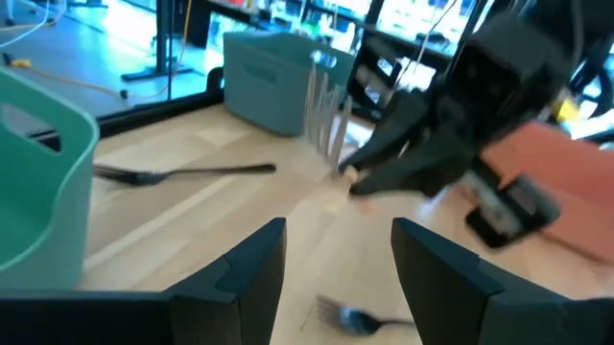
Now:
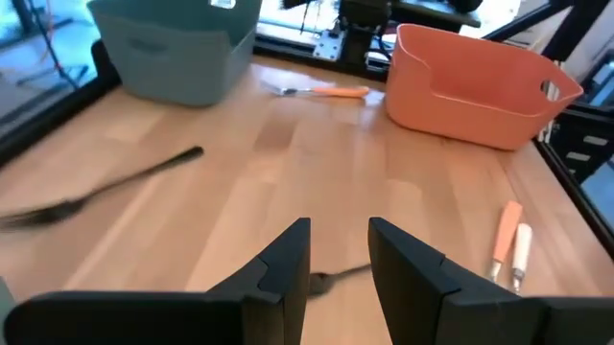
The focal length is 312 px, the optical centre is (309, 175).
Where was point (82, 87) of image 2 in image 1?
[193, 95]
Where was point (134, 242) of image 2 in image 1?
[194, 222]
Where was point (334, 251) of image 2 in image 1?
[384, 295]
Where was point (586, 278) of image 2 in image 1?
out of view
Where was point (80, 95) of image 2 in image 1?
[189, 100]
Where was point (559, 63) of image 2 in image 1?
out of view
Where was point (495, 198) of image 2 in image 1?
hidden
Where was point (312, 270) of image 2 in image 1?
[357, 306]
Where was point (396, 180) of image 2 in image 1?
hidden
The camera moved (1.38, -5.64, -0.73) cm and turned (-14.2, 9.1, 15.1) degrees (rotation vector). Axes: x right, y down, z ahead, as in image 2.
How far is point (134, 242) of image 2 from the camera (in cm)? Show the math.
Match in image 1: (194, 222)
Lens distortion: small
Without the rotation = (194, 222) rotated by (14.2, -9.1, -15.1) degrees = (144, 182)
Parallax in y = 182 − 242 = -60 px
Pixels from centre = 182 − 175 = 7 px
Depth = (focal length × move down − pixels from centre × move ahead) ÷ parallax = (312 × (-5.64) − 7 × (-0.73)) ÷ (-60) = (-1759.68 − (-5.11)) ÷ (-60) = -1754.57 ÷ (-60) = 29.2 cm
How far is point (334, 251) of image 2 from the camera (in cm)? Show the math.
Match in image 1: (384, 295)
Lens distortion: small
Without the rotation = (384, 295) rotated by (14.2, -9.1, -15.1) degrees = (347, 196)
Parallax in y = 196 − 251 = -55 px
Pixels from centre = 196 − 175 = 21 px
Depth = (focal length × move down − pixels from centre × move ahead) ÷ parallax = (312 × (-5.64) − 21 × (-0.73)) ÷ (-55) = (-1759.68 − (-15.33)) ÷ (-55) = -1744.35 ÷ (-55) = 31.7 cm
